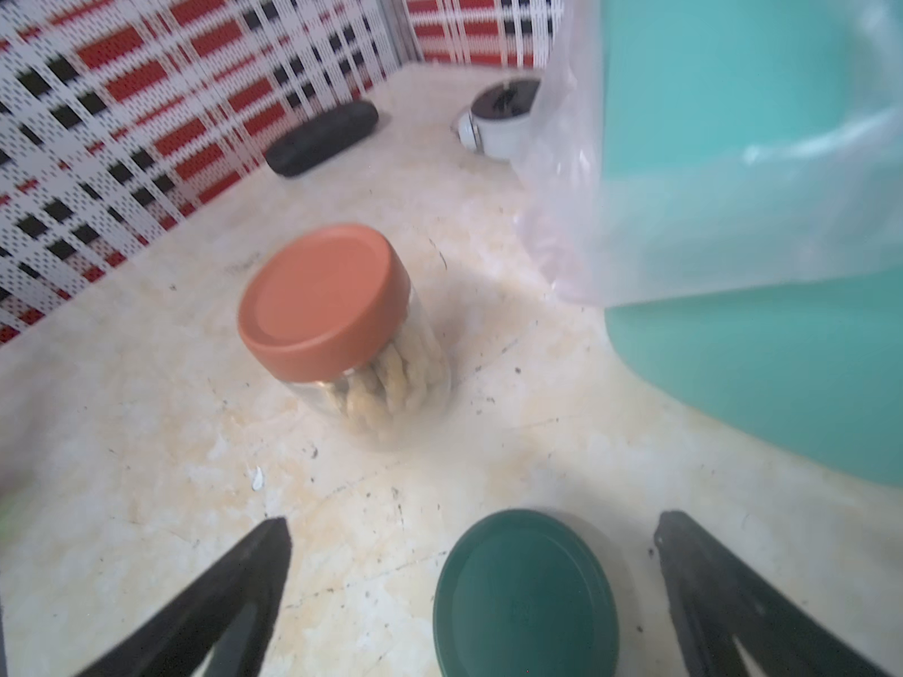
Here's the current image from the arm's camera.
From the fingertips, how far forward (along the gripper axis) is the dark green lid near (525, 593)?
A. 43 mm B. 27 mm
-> A
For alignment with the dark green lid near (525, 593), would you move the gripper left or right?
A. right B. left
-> A
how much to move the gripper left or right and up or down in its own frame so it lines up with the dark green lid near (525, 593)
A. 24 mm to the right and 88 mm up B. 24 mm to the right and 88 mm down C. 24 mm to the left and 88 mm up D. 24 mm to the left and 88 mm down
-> B
